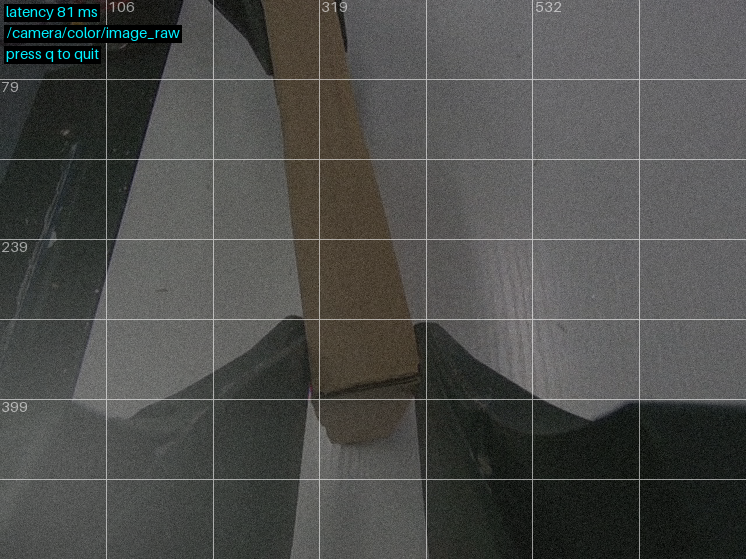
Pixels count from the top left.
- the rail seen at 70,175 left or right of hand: Left
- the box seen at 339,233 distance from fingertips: 3 cm
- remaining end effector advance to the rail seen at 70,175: 23 cm
